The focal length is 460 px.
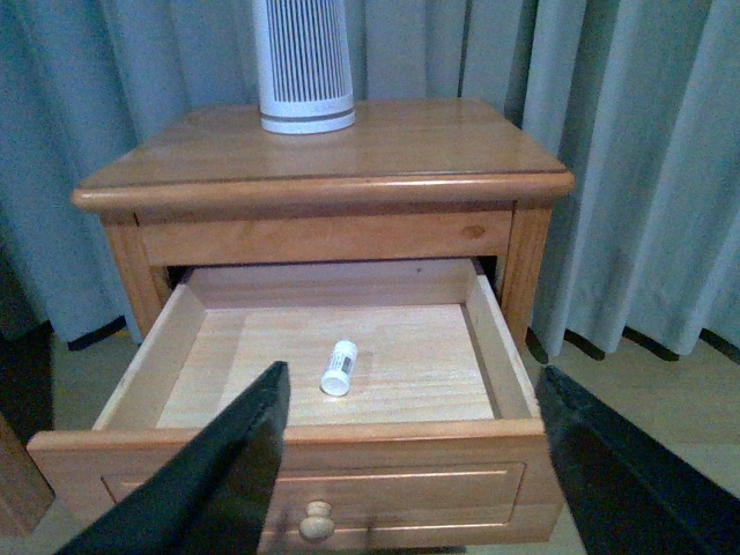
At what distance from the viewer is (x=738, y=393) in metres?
0.82

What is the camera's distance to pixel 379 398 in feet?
1.51

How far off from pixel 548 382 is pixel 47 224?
3.175ft

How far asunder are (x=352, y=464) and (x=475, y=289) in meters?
0.28

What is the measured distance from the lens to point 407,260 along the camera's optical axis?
54.5 centimetres

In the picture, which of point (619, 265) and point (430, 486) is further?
point (619, 265)

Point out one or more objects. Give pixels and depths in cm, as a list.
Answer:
- drawer [348, 444]: 30.1 cm

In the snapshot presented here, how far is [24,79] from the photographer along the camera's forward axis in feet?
2.37

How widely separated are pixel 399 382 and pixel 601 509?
40.7cm

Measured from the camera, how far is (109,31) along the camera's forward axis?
2.232ft

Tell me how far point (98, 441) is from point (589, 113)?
2.462 feet

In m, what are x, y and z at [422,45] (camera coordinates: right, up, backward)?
(0.083, 0.371, -0.714)

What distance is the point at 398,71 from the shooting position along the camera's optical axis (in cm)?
73.1

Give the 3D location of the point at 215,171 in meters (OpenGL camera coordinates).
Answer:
(-0.153, 0.112, -0.459)

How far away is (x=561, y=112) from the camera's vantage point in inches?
28.97

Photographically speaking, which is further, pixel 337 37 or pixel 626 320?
pixel 626 320

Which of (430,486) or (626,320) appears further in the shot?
(626,320)

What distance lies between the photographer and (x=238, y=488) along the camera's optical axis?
2.77 inches
